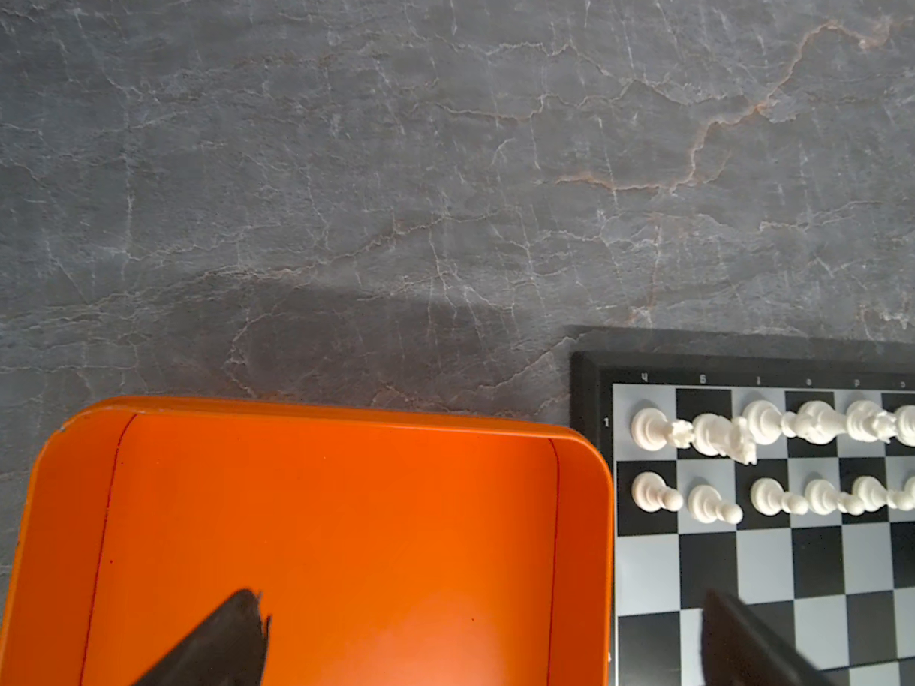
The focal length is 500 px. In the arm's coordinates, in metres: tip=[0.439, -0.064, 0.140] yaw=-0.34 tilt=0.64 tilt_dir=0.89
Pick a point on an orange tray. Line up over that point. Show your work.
Orange tray: at (416, 534)
Going straight down, the gripper lands at: (407, 492)
Error right in the picture ≈ 0.005 m
Error up in the picture ≈ -0.016 m
Picture right, in the arm's axes = (cos(yaw), sin(yaw)) = (cos(-0.34), sin(-0.34)) = (0.943, -0.333)
Picture up, in the arm's axes = (-sin(yaw), cos(yaw)) = (0.333, 0.943)
Move = error right · picture right + error up · picture up = 0.005 · (0.943, -0.333) + (-0.016) · (0.333, 0.943) = (-0.001, -0.017) m
Target = tip + move = (0.439, -0.064) + (-0.001, -0.017) = (0.438, -0.081) m
Distance to move = √((-0.001)² + (-0.017)²) = 0.017 m
Lined up before the move (within 0.02 m)? 0.017 < 0.02, so yes
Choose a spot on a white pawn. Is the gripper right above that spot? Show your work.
White pawn: at (651, 494)
Going straight down, the gripper lands at: (407, 492)
Error right in the picture ≈ 0.105 m
Error up in the picture ≈ -0.002 m
Picture right, in the arm's axes = (cos(yaw), sin(yaw)) = (cos(-0.34), sin(-0.34)) = (0.943, -0.333)
Picture up, in the arm's axes = (-sin(yaw), cos(yaw)) = (0.333, 0.943)
Move = error right · picture right + error up · picture up = 0.105 · (0.943, -0.333) + (-0.002) · (0.333, 0.943) = (0.098, -0.037) m
Target = tip + move = (0.439, -0.064) + (0.098, -0.037) = (0.537, -0.101) m
Distance to move = √(0.098² + (-0.037)²) = 0.105 m
Lined up (within 0.02 m)? 0.105 ≥ 0.02, so no
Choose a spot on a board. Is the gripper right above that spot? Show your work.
Board: at (897, 597)
Going straight down, the gripper lands at: (407, 492)
Error right in the picture ≈ 0.251 m
Error up in the picture ≈ -0.059 m
Picture right, in the arm's axes = (cos(yaw), sin(yaw)) = (cos(-0.34), sin(-0.34)) = (0.943, -0.333)
Picture up, in the arm's axes = (-sin(yaw), cos(yaw)) = (0.333, 0.943)
Move = error right · picture right + error up · picture up = 0.251 · (0.943, -0.333) + (-0.059) · (0.333, 0.943) = (0.217, -0.139) m
Target = tip + move = (0.439, -0.064) + (0.217, -0.139) = (0.656, -0.203) m
Distance to move = √(0.217² + (-0.139)²) = 0.258 m
Lined up (within 0.02 m)? 0.258 ≥ 0.02, so no
